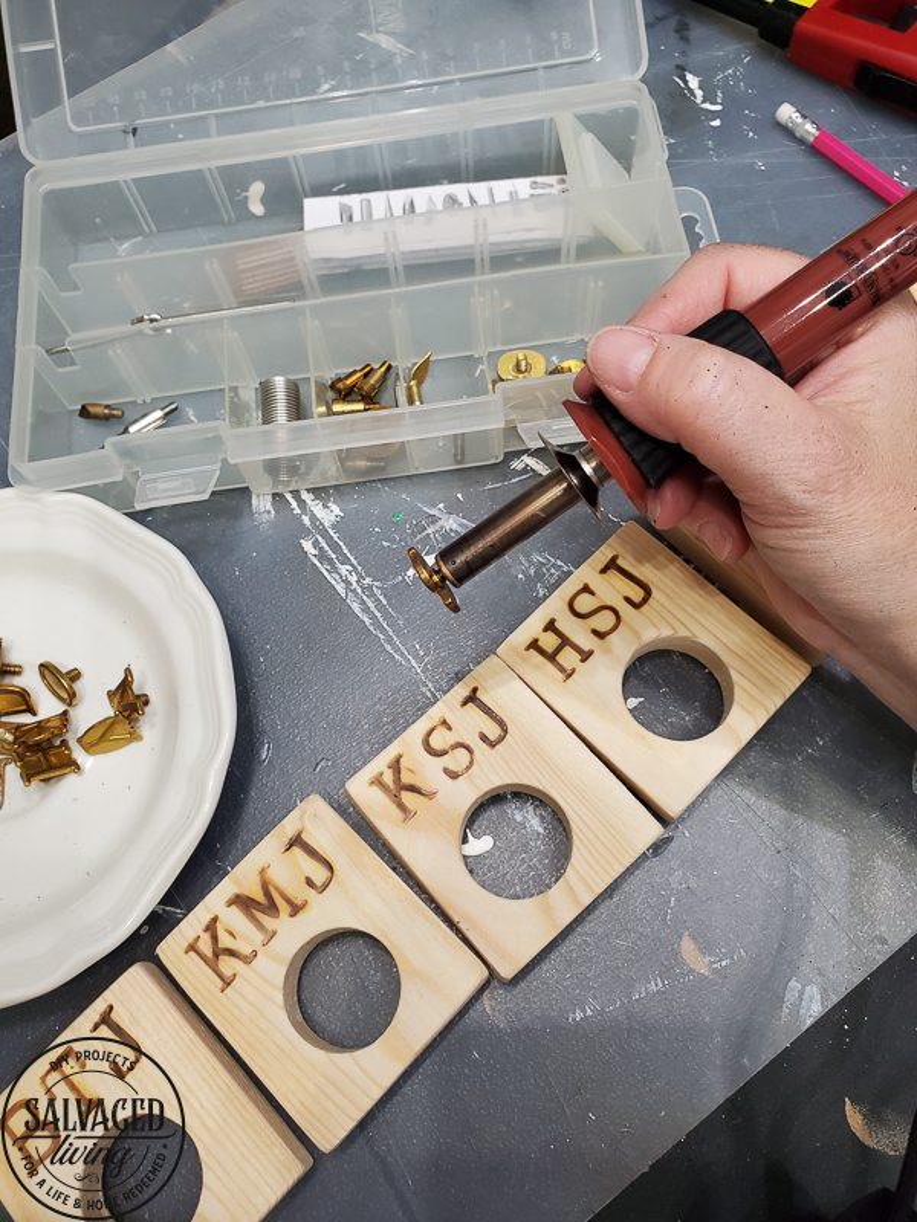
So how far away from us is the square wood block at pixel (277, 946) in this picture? 28.6 centimeters
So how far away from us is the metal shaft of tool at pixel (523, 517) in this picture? 27.6 centimeters
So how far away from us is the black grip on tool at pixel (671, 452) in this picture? 26.8 centimeters
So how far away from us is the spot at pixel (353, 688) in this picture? 35.3 centimeters
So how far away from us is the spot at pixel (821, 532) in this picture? 27.5 centimeters
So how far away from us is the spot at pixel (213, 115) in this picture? 41.1 centimeters
